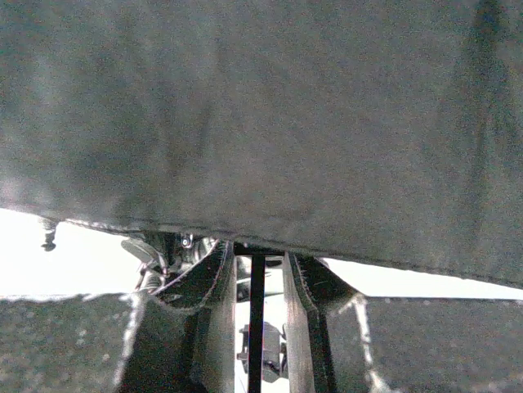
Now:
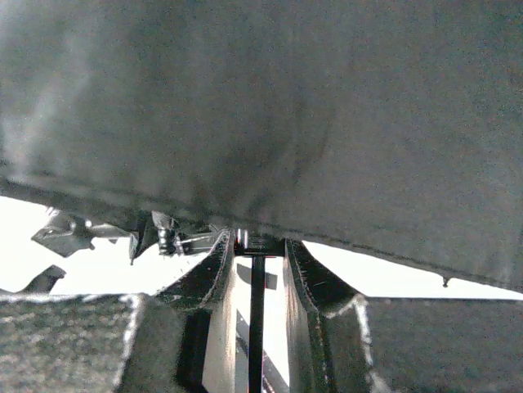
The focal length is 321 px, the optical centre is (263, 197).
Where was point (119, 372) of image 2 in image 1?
on the gripper
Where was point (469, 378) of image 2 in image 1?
on the gripper
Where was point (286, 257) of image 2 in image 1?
on the gripper
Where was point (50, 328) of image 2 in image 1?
on the gripper
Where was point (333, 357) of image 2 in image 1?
on the gripper
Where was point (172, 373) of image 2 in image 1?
on the gripper
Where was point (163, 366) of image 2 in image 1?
on the gripper
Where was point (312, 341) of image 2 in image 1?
on the gripper
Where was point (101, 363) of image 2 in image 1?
on the gripper
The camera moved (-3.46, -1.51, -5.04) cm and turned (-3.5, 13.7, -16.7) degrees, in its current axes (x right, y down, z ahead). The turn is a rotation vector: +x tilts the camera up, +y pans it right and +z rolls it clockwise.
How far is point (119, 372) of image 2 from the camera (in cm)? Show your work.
Match in image 1: it moves with the camera, so can't triangulate
Depth ≈ 3.0 cm
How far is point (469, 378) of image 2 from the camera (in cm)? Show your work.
Match in image 1: it moves with the camera, so can't triangulate
Depth ≈ 2.9 cm
